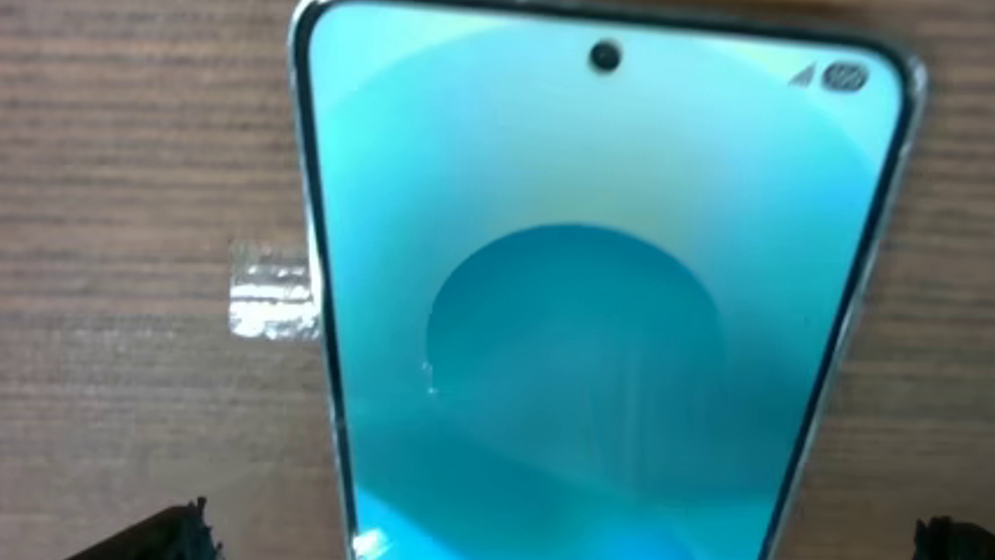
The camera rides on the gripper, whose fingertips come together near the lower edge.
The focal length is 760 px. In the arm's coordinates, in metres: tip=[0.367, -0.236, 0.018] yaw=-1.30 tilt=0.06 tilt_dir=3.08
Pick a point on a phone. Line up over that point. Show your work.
Phone: at (598, 170)
Spot straight below the gripper: (579, 437)
Gap right in the picture ≈ 0.002 m
Gap up in the picture ≈ 0.043 m
Picture right, in the arm's axes = (cos(yaw), sin(yaw)) = (cos(-1.30), sin(-1.30)) = (0.267, -0.964)
Picture up, in the arm's axes = (-sin(yaw), cos(yaw)) = (0.964, 0.267)
Move = gap right × picture right + gap up × picture up = 0.002 × (0.267, -0.964) + 0.043 × (0.964, 0.267) = (0.042, 0.010) m
Target = tip + move = (0.367, -0.236) + (0.042, 0.010) = (0.409, -0.226) m
Length of the move = √(0.042² + 0.010²) = 0.043 m
Lined up before the move (within 0.02 m)? 0.043 ≥ 0.02, so no
